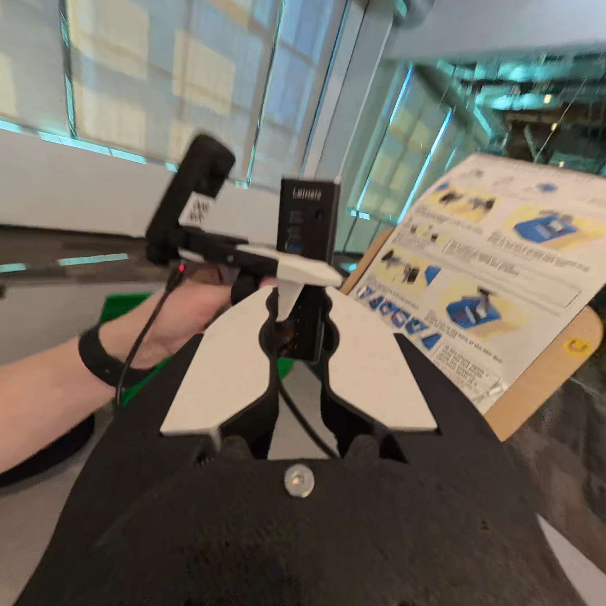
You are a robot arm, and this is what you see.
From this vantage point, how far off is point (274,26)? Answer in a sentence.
It's about 7.9 feet away.
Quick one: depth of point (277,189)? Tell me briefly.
Around 10.8 feet.
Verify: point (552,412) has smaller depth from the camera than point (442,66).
yep
